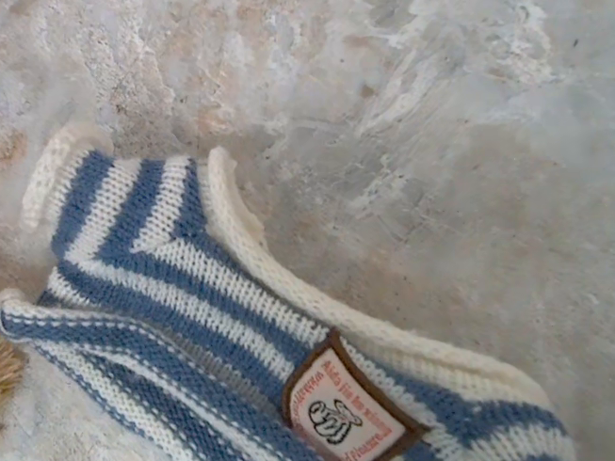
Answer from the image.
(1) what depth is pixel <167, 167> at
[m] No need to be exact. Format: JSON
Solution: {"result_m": 0.19}
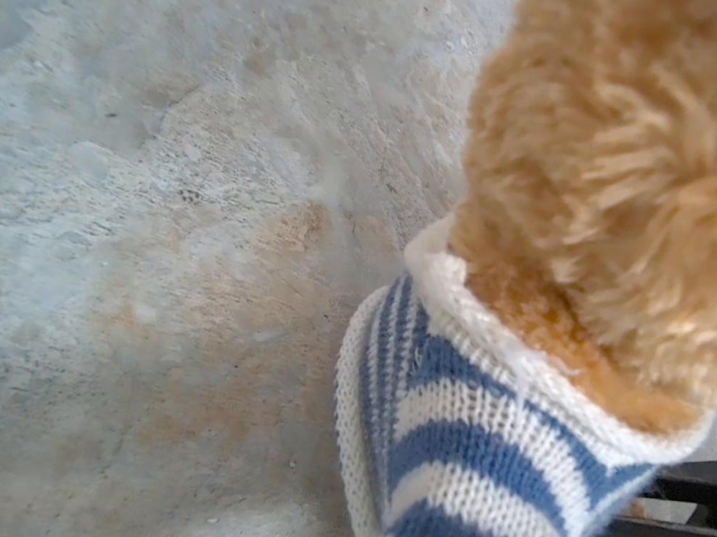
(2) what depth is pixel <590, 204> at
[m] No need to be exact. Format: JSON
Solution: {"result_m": 0.07}
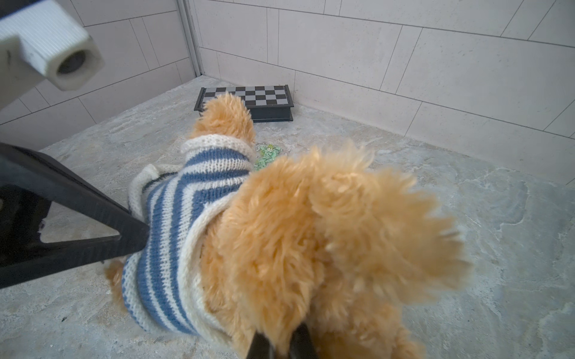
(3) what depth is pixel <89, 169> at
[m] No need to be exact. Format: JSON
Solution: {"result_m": 0.42}
